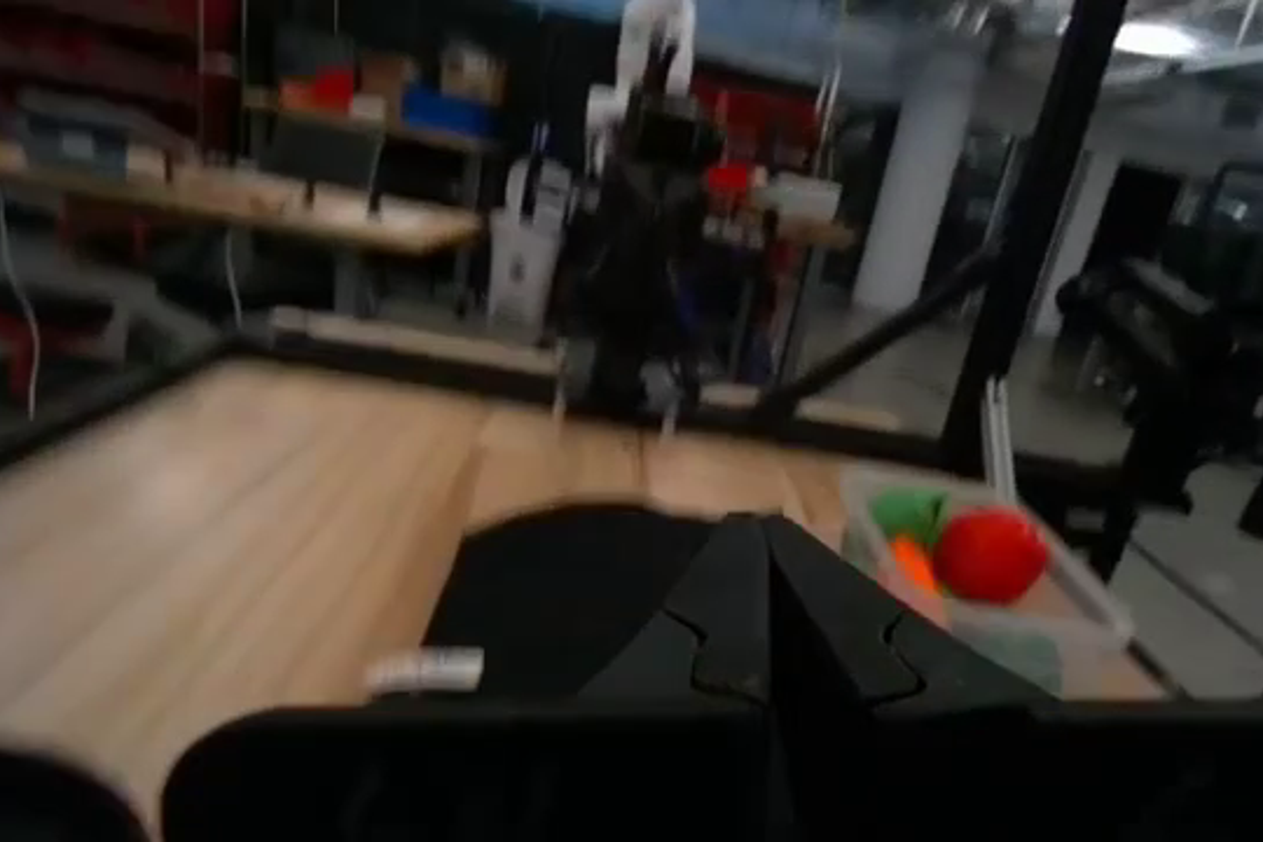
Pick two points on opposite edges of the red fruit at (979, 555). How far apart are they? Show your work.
Real size ≈ 6.4 cm
Edge pixels: (934, 555), (1048, 555)
Size in pixels = 1048 − 934 = 114 px
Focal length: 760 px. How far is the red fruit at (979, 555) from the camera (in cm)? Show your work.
Distance from the camera = focal length × real size ÷ size in pixels = 760 × 6.4 ÷ 114 = 42.7 cm
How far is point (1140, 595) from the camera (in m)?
2.68
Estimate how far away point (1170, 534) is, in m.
3.38
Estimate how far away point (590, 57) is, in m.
4.04
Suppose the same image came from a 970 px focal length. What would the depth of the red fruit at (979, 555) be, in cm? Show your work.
Distance from the camera = focal length × real size ÷ size in pixels = 970 × 6.4 ÷ 114 = 54.5 cm
